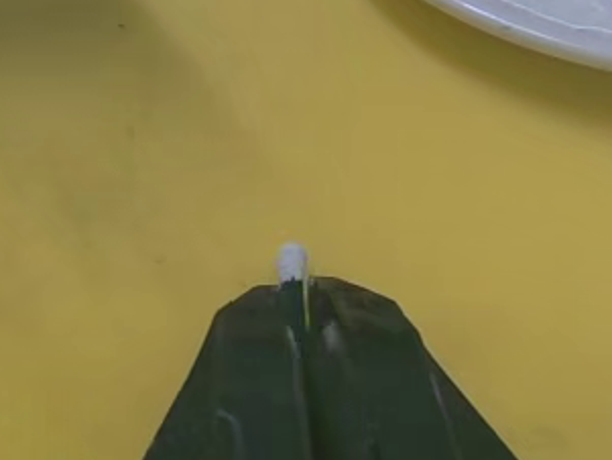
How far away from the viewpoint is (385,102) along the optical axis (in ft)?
0.445

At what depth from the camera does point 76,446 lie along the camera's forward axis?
9.3 cm

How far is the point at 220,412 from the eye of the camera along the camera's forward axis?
0.069 meters

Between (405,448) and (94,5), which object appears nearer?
(405,448)

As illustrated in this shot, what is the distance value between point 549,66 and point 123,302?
8.5 centimetres

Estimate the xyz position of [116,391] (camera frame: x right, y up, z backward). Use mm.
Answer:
(-23, -20, -98)

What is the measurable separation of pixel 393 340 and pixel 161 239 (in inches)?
1.77

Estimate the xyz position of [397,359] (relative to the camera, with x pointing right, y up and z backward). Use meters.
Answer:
(0.009, -0.012, -0.078)

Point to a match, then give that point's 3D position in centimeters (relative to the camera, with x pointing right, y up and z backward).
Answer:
(289, 261), at (-0.2, -0.4, -11.0)

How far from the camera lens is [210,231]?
4.52 inches

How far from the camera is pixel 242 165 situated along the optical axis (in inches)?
4.87

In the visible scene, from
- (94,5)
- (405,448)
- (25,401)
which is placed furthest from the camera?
(94,5)

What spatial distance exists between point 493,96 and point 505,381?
56mm

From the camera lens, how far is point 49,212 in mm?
115

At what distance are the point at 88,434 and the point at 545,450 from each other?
2.11 inches

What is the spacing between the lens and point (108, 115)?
12.9 centimetres

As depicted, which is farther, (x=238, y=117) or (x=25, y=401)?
(x=238, y=117)

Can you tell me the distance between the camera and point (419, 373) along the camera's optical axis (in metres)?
0.077
